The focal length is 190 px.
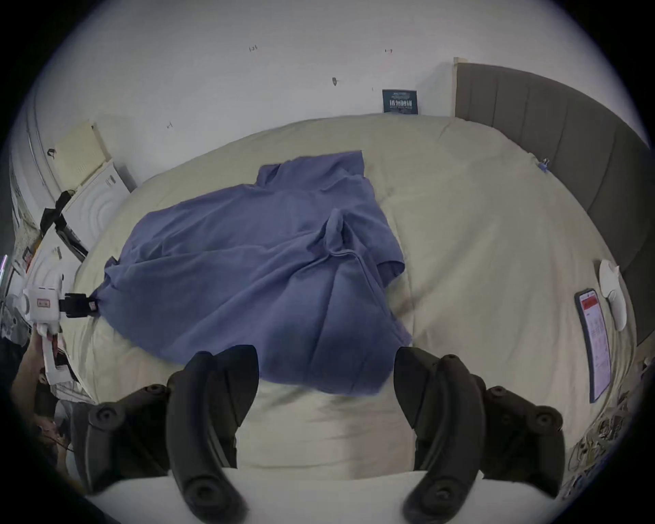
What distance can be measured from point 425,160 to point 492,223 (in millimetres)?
188

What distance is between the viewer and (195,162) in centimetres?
69.6

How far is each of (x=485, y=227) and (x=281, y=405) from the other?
0.988 feet

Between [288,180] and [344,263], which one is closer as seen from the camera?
[344,263]

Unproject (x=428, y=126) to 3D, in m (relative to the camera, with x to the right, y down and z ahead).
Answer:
(0.331, -0.445, 0.475)

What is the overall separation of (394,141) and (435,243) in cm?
33.8

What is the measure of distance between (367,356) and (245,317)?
0.444 feet

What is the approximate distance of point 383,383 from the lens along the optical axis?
0.15m

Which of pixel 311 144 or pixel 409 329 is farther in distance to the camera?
pixel 311 144

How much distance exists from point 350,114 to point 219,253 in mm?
928

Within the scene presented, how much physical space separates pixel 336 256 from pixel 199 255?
188 mm

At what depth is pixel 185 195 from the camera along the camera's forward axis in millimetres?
421

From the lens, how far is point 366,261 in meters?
0.20

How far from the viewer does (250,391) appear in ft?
0.32

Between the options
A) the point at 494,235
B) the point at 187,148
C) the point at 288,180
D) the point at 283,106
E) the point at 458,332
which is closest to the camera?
the point at 458,332

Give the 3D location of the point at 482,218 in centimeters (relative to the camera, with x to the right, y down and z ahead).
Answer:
(21.0, -6.0, 20.5)

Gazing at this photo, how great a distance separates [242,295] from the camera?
0.20 meters

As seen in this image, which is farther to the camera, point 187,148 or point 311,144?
point 187,148

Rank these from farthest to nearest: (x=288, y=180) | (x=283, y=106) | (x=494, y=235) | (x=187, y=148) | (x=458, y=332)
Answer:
(x=187, y=148), (x=283, y=106), (x=288, y=180), (x=494, y=235), (x=458, y=332)

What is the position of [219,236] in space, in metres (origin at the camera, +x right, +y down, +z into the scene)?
(-0.159, -0.037, 0.256)

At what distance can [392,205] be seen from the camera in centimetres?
24.6

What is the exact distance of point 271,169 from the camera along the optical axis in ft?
1.03

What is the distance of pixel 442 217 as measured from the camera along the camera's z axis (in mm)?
218
